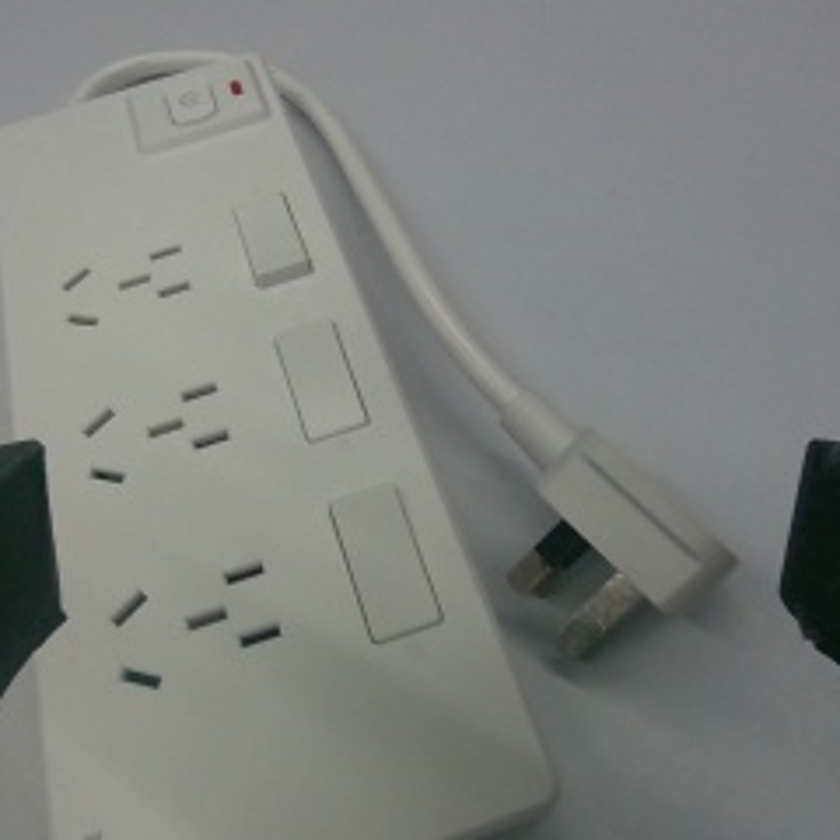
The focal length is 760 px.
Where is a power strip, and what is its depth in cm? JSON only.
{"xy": [281, 698], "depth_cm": 13.7}
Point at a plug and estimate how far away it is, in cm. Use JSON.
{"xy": [628, 526], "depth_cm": 13.8}
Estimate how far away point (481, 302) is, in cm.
20.5
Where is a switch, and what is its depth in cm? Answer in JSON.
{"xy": [267, 222], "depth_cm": 19.3}
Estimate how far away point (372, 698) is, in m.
0.136
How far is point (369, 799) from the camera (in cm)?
12.8
